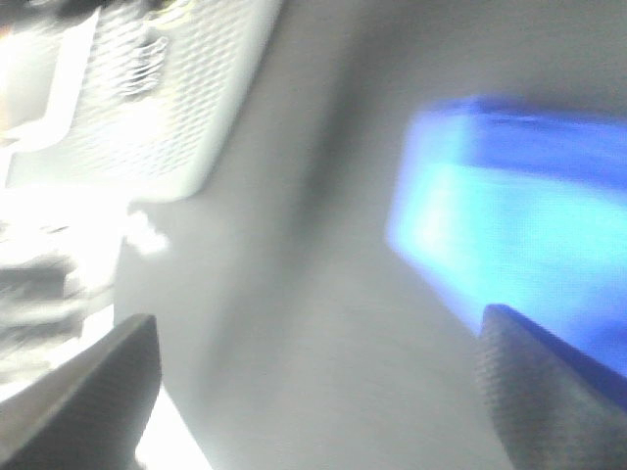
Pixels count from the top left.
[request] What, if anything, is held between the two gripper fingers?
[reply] Nothing; the gap between them is empty.
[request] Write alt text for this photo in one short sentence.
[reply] Blurry wrist-camera view of two dark gripper fingers over a grey surface, with a bright blue object on the right and a pale perforated object at the top left.
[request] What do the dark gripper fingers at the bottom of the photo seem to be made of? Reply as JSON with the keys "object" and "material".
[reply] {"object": "gripper fingers", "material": "plastic or rubber"}
[request] What distance is the point at (509,215) from the camera at? (Unit: inches)
[reply] That's 10.1 in.
[request] depth check: the spot at pixel (586,30) vs the spot at pixel (213,138), which is farther
[reply] Farther: the spot at pixel (213,138)
